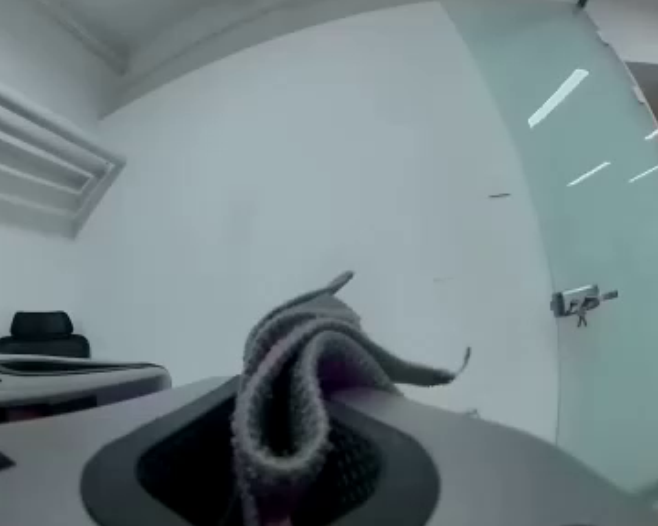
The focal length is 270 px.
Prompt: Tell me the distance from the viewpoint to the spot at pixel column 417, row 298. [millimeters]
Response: 1007 mm.

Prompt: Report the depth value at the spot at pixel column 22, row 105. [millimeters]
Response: 574 mm.

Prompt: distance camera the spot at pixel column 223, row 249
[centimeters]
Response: 115.0 cm.

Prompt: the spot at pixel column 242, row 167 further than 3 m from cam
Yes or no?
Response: No.

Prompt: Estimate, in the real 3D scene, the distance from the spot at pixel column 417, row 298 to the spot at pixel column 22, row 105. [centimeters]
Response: 175.8 cm.

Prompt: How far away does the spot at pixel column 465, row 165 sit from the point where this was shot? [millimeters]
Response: 1033 mm.

